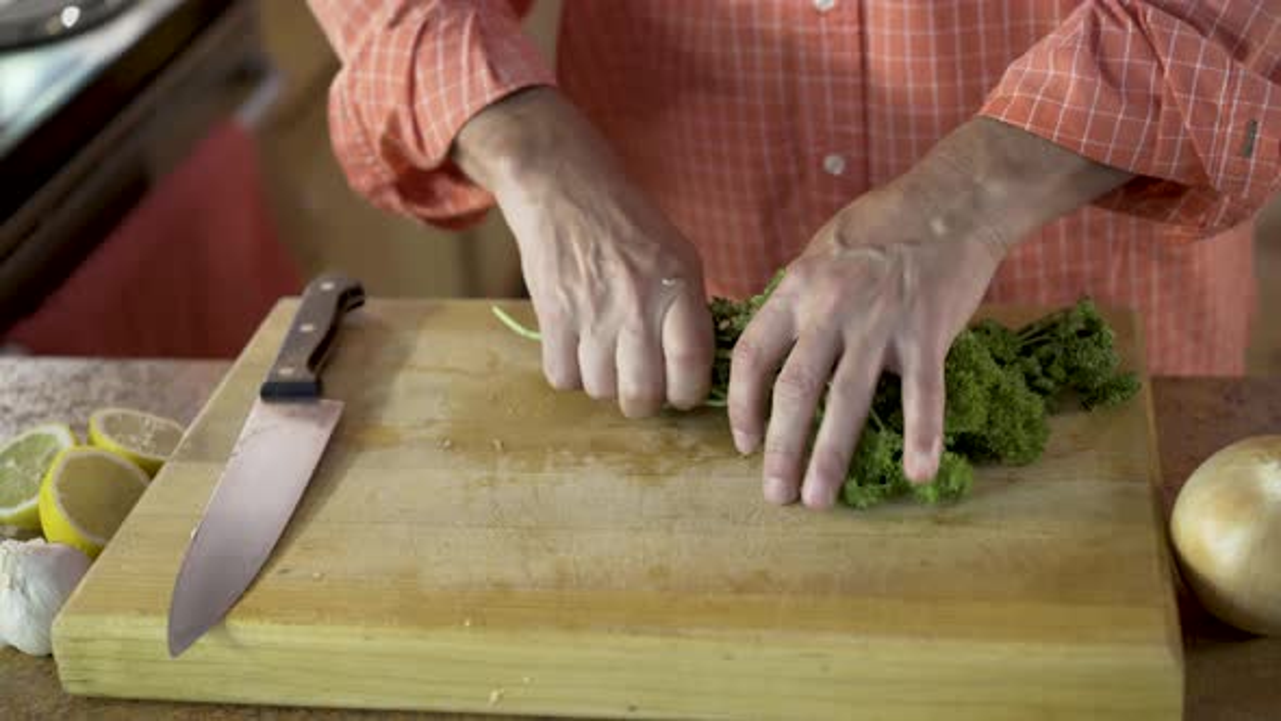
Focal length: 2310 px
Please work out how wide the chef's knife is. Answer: ~0.05 m
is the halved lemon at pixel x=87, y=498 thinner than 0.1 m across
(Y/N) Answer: Y
